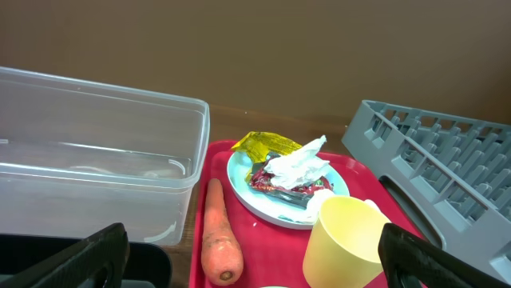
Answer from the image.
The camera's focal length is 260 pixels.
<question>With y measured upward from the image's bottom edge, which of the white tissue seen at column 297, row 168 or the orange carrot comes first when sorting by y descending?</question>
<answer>The white tissue</answer>
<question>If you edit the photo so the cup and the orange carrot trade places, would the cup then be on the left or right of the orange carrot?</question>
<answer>Left</answer>
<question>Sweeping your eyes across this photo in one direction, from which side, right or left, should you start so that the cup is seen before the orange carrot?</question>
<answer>Right</answer>
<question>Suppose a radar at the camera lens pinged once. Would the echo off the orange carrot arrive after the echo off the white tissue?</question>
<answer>No</answer>
